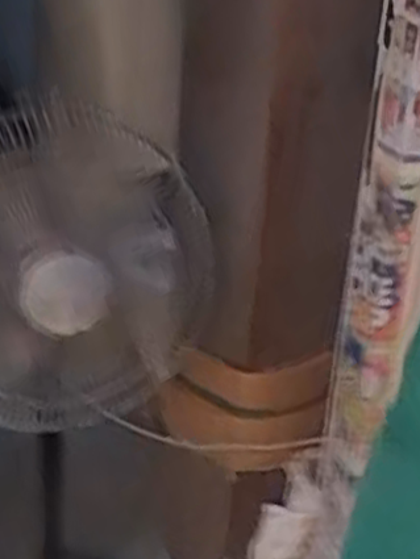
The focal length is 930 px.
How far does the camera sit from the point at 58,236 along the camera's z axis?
3.935ft

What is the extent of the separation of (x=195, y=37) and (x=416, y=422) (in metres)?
1.024

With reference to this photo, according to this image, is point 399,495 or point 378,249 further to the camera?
point 378,249

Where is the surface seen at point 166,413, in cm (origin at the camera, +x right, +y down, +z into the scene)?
(-6.4, 19.9, 137.5)

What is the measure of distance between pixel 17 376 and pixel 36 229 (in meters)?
0.186

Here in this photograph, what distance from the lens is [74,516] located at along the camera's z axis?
164.8cm

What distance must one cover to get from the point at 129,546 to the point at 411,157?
1.159m

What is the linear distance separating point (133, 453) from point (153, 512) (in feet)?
0.567

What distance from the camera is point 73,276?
1171mm

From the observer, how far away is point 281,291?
143.6 centimetres

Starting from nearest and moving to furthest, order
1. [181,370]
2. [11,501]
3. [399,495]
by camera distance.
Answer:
[399,495]
[181,370]
[11,501]

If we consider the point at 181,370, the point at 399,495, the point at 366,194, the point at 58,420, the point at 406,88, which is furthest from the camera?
the point at 181,370

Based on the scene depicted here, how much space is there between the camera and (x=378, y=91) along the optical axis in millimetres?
927

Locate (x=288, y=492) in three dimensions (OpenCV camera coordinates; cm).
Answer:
(12.5, 33.8, 145.2)

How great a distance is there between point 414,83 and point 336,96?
0.505 metres

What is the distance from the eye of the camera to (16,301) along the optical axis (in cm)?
116.0

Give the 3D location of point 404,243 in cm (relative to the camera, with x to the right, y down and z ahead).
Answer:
(19.1, -3.5, 91.0)

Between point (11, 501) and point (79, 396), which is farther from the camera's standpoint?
point (11, 501)

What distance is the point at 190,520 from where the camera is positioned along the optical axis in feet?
5.100

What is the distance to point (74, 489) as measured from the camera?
1630 millimetres

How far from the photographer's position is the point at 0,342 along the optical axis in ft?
3.814

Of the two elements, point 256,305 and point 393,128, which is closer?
point 393,128

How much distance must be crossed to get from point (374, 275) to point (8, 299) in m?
0.464
